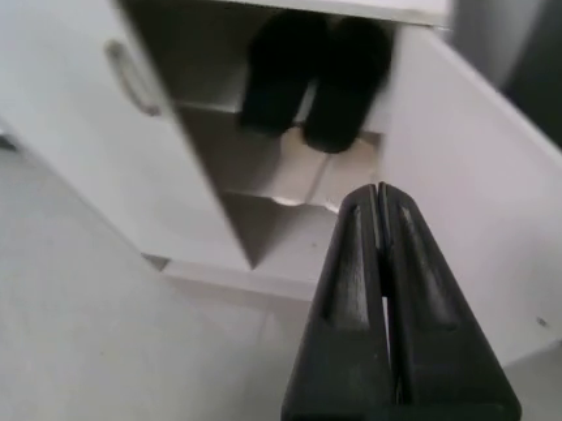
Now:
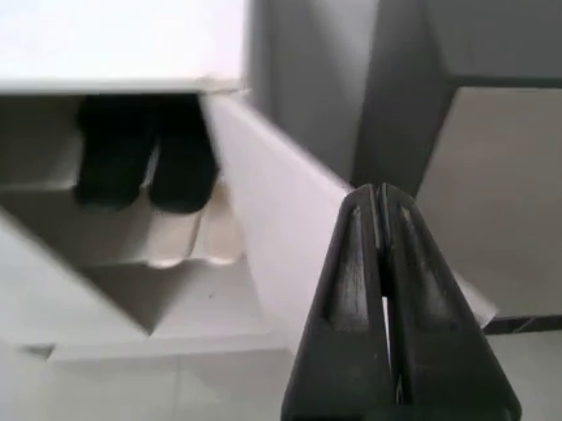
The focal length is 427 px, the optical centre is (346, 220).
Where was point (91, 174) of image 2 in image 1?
[253, 101]
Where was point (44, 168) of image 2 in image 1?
[212, 91]
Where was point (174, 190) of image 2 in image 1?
[325, 130]
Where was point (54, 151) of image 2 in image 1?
[220, 78]
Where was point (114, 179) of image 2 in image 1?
[271, 109]
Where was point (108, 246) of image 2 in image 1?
[241, 177]
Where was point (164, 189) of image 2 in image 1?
[317, 127]
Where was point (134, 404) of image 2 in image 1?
[227, 329]
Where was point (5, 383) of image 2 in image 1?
[125, 285]
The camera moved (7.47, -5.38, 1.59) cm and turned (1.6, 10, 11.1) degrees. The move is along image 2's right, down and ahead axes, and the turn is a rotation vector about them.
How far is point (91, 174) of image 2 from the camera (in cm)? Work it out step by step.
Same point in image 1: (253, 101)
Lens distortion: small
Corrected for the turn = (253, 101) rotated by (-1.6, -10, -11.1) degrees = (151, 136)
Parallax in x = 151 - 91 = 60 px
Pixels from centre = 151 - 346 = -195 px
Depth = (focal length * move right - pixels from centre * move ahead) / parallax = (427 * 7.47 - (-195) * 1.59) / 60 = (3189.69 - (-310.05)) / 60 = 3499.74 / 60 = 58.3 cm
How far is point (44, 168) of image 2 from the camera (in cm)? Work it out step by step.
Same point in image 1: (212, 91)
Lens distortion: small
Corrected for the turn = (212, 91) rotated by (-1.6, -10, -11.1) degrees = (103, 132)
Parallax in x = 103 - 44 = 59 px
Pixels from centre = 103 - 346 = -243 px
Depth = (focal length * move right - pixels from centre * move ahead) / parallax = (427 * 7.47 - (-243) * 1.59) / 59 = (3189.69 - (-386.37)) / 59 = 3576.06 / 59 = 60.6 cm
